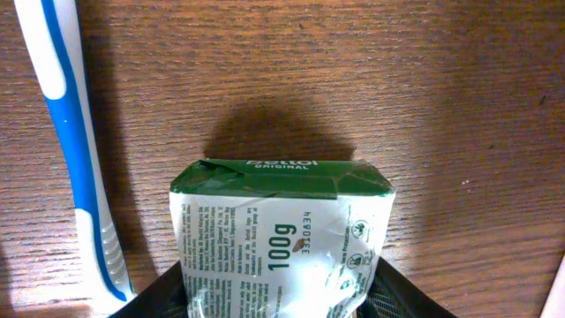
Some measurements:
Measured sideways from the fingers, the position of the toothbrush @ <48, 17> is 5.4 cm to the left.
